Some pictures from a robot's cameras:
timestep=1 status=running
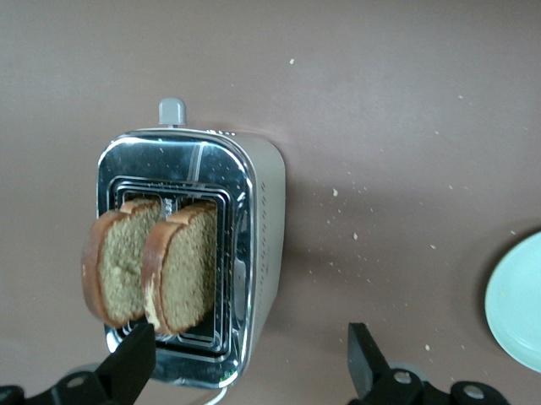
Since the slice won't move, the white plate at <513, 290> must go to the left in the image to meet it.
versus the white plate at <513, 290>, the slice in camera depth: closer
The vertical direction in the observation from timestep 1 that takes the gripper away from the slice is down.
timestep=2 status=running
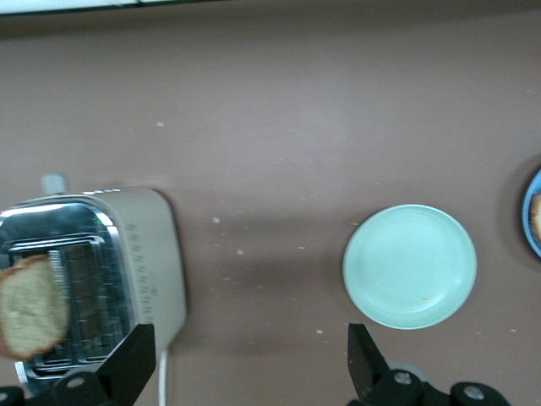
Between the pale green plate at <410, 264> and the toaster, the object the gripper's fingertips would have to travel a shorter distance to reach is the toaster.
